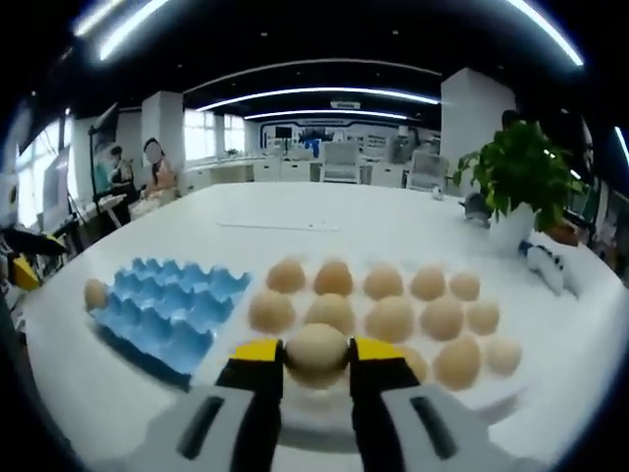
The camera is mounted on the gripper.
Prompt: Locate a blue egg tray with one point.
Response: (170,307)

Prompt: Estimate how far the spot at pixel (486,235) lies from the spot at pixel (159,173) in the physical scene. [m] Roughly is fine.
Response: 2.50

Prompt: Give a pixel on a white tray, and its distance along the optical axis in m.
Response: (324,418), 0.09 m

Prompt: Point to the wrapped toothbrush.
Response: Wrapped toothbrush not visible.

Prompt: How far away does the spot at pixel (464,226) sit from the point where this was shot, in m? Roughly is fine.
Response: 0.48

